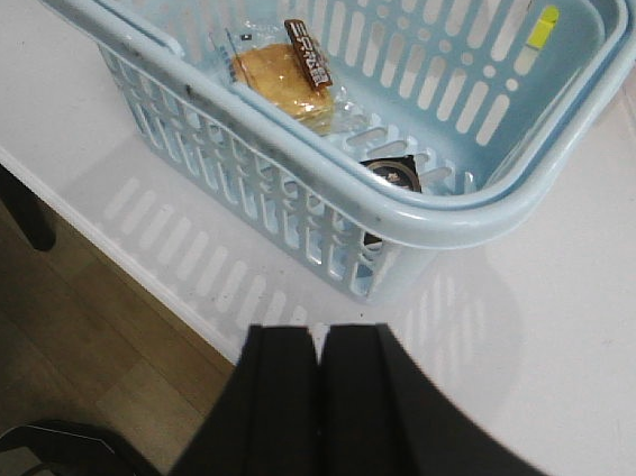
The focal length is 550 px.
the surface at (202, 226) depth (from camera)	16.8 inches.
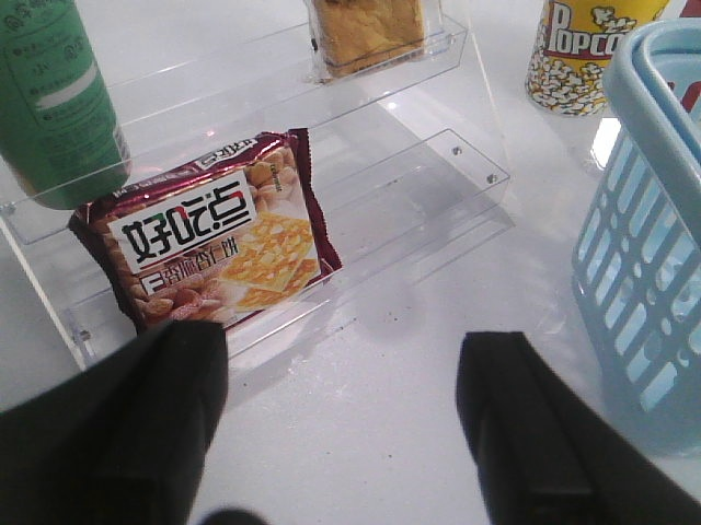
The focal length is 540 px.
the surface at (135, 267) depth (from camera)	11.9 inches.
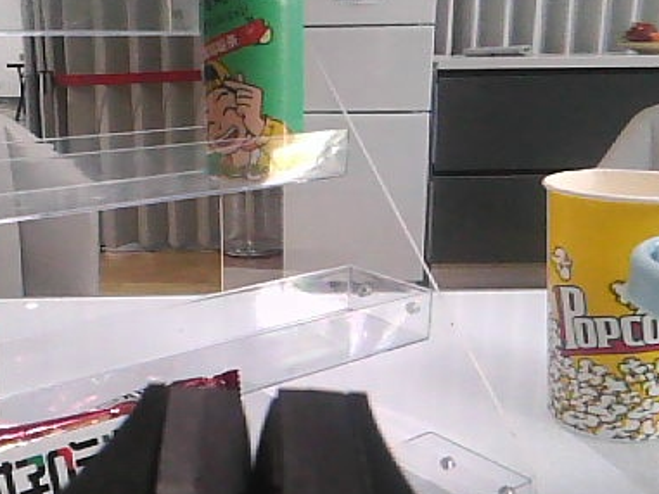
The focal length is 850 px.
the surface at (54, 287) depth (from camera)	64.9 inches.
